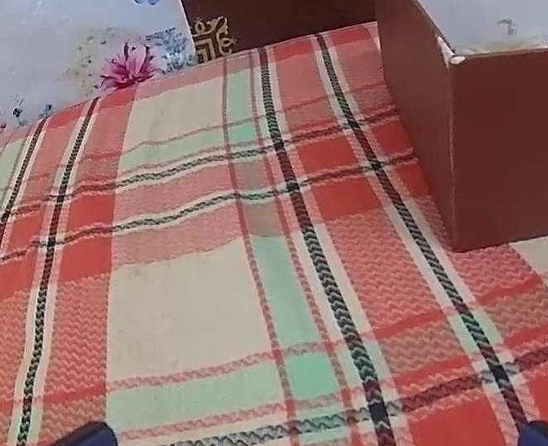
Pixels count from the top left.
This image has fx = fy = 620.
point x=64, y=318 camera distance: 29.9 cm
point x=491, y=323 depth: 24.1 cm
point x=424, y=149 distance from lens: 30.8 cm
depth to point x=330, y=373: 24.0 cm
